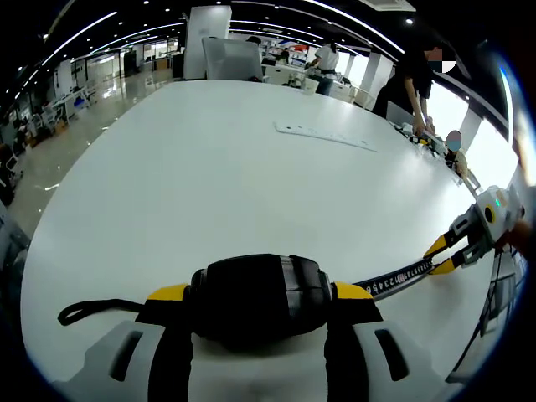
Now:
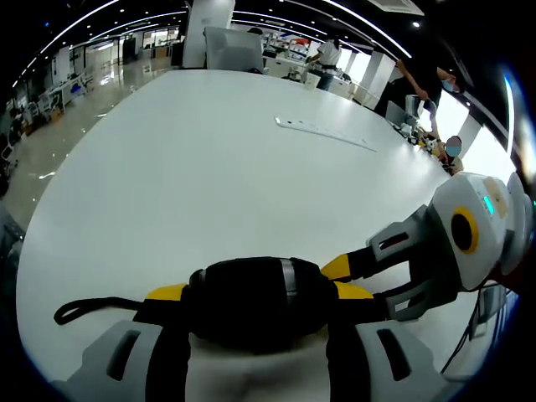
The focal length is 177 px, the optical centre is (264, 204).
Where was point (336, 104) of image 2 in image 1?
[337, 108]
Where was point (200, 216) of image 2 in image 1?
[202, 221]
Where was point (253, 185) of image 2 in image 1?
[254, 190]
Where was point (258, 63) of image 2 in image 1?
[257, 71]
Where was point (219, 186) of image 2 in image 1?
[221, 192]
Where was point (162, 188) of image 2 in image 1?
[165, 195]
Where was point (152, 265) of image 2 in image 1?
[155, 268]
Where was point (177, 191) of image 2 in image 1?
[179, 198]
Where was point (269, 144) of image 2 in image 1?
[269, 150]
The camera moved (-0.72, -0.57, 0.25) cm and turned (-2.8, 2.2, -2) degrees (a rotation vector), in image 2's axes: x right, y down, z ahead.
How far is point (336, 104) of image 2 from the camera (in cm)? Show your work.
In image 1: (337, 108)
Lens distortion: too large to triangulate
Depth by eye ≈ 65.6 cm
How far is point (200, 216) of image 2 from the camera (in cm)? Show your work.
In image 1: (202, 221)
Lens distortion: small
With the camera's turn undone = (202, 221) rotated by (2.8, -2.2, 2) degrees = (194, 210)
Disparity in x = 194 - 200 = -6 px, too small to triangulate
Depth by eye ≈ 18.0 cm
